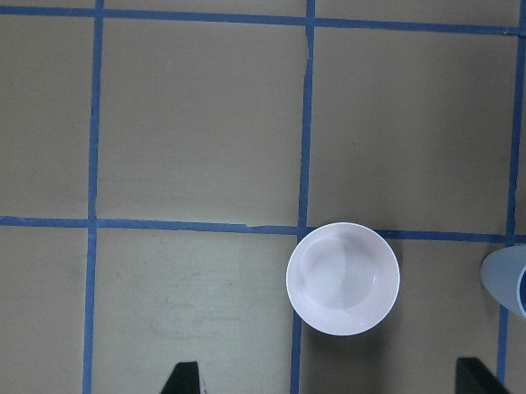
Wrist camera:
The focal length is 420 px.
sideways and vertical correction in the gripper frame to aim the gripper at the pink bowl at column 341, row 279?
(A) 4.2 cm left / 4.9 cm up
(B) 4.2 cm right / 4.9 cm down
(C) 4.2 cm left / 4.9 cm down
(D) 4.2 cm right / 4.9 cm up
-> B
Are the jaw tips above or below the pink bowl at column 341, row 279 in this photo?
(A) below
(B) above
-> A
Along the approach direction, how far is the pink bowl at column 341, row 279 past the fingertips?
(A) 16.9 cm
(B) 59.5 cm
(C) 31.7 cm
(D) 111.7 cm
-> C
